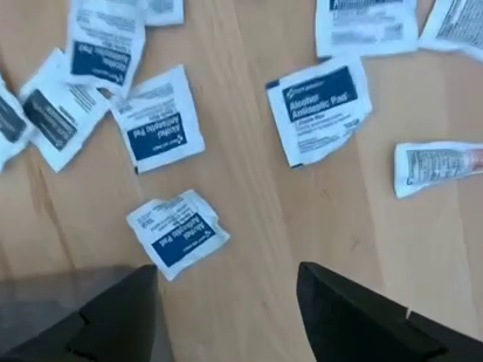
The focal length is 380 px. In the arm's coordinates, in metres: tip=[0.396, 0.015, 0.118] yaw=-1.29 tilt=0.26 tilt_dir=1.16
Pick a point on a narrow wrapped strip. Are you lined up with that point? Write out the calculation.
Narrow wrapped strip: at (463, 163)
Spot straight below the gripper: (247, 208)
Gap right in the picture ≈ 0.112 m
Gap up in the picture ≈ 0.028 m
Picture right, in the arm's axes = (cos(yaw), sin(yaw)) = (cos(-1.29), sin(-1.29)) = (0.277, -0.961)
Picture up, in the arm's axes = (-sin(yaw), cos(yaw)) = (0.961, 0.277)
Move = gap right × picture right + gap up × picture up = 0.112 × (0.277, -0.961) + 0.028 × (0.961, 0.277) = (0.058, -0.100) m
Goal = tip + move = (0.396, 0.015) + (0.058, -0.100) = (0.454, -0.085) m
Distance to move = √(0.058² + (-0.100)²) = 0.116 m
Lined up (within 0.02 m)? 0.116 ≥ 0.02, so no
